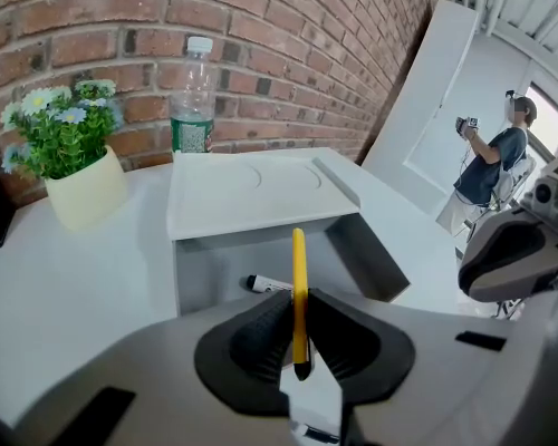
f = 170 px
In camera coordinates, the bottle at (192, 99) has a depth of 18 centimeters.
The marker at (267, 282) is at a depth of 17 centimeters.
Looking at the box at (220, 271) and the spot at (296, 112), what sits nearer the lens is the box at (220, 271).
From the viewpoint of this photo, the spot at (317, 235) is 26 centimeters away.
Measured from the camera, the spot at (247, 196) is 19 centimeters away.
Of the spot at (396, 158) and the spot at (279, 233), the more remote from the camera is the spot at (396, 158).
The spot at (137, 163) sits 28 centimeters from the camera.
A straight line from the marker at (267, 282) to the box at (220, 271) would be 5 centimeters long.
